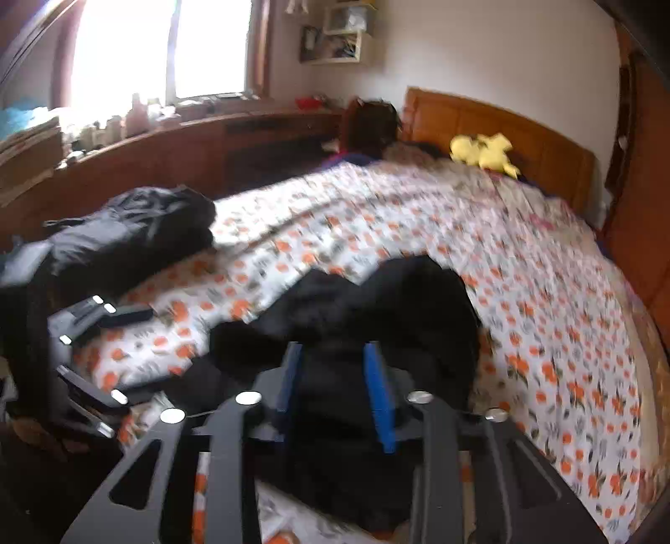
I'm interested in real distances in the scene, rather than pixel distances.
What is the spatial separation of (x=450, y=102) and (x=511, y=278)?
1559 millimetres

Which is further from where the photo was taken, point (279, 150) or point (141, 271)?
point (279, 150)

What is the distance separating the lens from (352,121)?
3.601ft

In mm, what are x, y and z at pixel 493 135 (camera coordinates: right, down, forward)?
(1043, -991, 1262)

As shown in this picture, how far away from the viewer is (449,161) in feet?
4.360

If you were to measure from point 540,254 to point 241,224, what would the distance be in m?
0.855

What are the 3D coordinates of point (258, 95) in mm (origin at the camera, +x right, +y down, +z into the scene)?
(-561, -1377, 1445)

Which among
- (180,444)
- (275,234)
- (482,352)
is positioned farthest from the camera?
(275,234)

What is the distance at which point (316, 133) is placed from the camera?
156.0 centimetres

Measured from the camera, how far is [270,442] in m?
0.066

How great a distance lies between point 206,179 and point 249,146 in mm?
322

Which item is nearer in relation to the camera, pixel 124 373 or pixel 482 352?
pixel 124 373

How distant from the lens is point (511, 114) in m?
1.134

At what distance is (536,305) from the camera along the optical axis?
1.367ft

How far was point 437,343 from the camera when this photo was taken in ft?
0.746

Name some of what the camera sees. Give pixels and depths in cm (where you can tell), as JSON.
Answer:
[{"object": "long wooden desk", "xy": [167, 142], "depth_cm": 79.7}, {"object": "bright window", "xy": [125, 45]}]

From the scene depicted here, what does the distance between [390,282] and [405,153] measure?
1.420 m

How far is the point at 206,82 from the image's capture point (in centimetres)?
115.1
